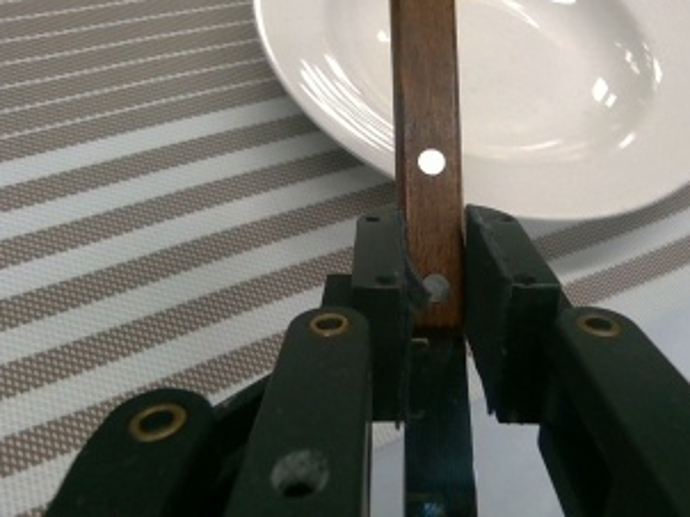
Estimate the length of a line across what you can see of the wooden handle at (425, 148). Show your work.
True size ≈ 1.4 cm
Edges: (395, 150), (459, 147)
Apparent size = sqrt((459 - 395)^2 + (150 - 147)^2) = 64 px
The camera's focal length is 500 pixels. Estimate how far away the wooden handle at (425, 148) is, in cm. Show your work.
Depth = focal length * true size / apparent size = 500 * 1.4 / 64 = 10.9 cm
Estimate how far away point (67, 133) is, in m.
0.198
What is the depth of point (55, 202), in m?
0.184
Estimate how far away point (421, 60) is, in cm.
10.9
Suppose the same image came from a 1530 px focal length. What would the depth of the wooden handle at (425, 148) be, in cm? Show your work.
Depth = focal length * true size / apparent size = 1530 * 1.4 / 64 = 33.5 cm
